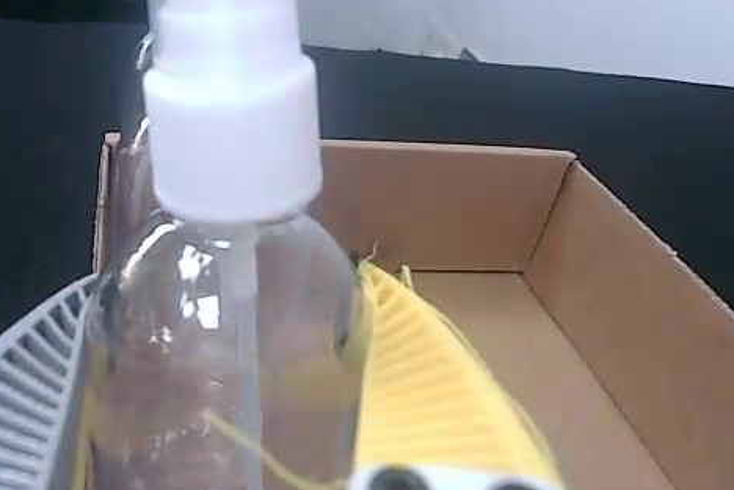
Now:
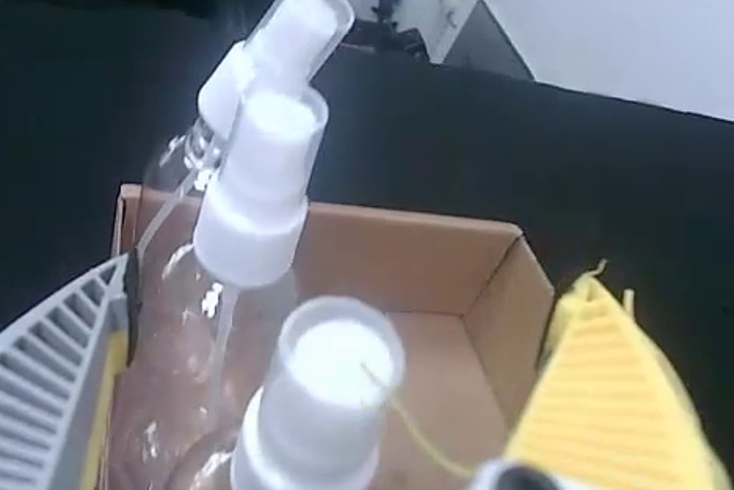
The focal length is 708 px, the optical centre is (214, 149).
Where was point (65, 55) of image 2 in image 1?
[37, 69]
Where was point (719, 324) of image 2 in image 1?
out of view
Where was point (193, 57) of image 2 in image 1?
hidden
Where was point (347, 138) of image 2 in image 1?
[348, 131]
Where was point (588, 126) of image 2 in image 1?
[601, 109]
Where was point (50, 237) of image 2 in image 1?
[25, 236]
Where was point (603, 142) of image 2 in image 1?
[620, 122]
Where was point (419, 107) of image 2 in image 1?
[420, 100]
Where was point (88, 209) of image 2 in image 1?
[68, 207]
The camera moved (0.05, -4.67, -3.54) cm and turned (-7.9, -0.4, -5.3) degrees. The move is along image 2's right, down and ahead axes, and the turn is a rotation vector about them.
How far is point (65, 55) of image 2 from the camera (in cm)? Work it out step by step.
Match in image 1: (37, 69)
Lens distortion: small
With the camera's turn undone = (37, 69) rotated by (7.9, 0.4, 5.3) degrees = (50, -48)
Disparity in y = -48 - 55 = -103 px
Pixels from centre = -48 - 149 = -197 px
Depth = (focal length * move down - pixels from centre * move ahead) / disparity = (708 * (-4.67) - (-197) * (-3.54)) / (-103) = (-3306.36 - 697.38) / (-103) = -4003.74 / (-103) = 38.9 cm
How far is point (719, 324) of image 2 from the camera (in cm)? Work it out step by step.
Match in image 1: out of view, so can't triangulate
Depth: about 34.9 cm
